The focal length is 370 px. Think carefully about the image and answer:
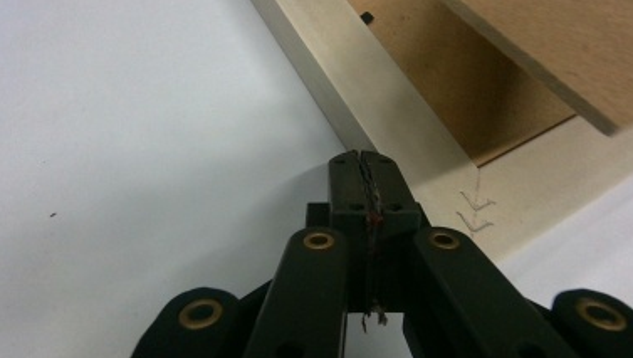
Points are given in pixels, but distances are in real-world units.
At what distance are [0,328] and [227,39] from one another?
11.2 cm

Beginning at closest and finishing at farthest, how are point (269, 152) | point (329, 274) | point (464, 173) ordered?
point (329, 274)
point (464, 173)
point (269, 152)

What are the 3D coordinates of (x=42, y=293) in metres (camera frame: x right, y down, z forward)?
(-0.074, 0.031, 0.100)

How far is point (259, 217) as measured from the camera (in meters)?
0.112

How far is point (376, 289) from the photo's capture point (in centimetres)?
7.7

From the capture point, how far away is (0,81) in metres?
0.127

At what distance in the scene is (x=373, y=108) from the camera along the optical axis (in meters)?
0.103

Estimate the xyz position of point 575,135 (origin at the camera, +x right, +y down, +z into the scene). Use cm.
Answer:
(7.8, -1.3, 10.7)

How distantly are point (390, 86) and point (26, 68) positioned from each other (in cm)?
12.7

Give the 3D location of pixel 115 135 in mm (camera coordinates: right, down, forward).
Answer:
(-66, -14, 120)

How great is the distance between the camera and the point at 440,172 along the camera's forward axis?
97mm

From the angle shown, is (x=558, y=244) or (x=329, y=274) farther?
(x=558, y=244)

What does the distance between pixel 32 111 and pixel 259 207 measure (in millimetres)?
84

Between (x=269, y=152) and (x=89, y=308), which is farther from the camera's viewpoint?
(x=269, y=152)

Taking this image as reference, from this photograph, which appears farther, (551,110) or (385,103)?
(551,110)

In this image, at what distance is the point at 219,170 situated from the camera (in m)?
0.117

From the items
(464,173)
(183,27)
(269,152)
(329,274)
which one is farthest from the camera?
(183,27)

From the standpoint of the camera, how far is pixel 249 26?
0.143m

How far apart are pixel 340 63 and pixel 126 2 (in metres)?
0.097

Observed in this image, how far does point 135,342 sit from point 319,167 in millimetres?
71

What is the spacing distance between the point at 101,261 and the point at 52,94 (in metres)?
0.063

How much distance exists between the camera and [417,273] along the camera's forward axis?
0.068 m

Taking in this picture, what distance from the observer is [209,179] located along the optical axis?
0.116m
